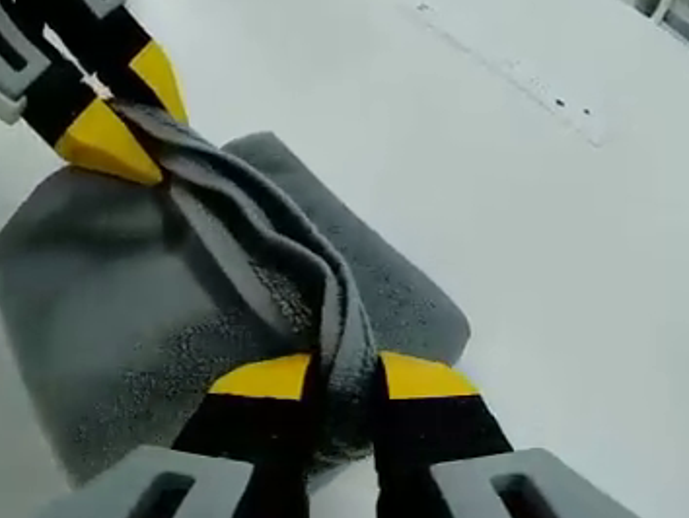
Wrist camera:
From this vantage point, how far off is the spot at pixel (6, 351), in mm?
172
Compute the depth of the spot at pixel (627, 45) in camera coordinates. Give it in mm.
463
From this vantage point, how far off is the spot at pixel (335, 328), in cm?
12.0
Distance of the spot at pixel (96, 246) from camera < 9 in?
Yep
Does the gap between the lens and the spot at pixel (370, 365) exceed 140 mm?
Nope
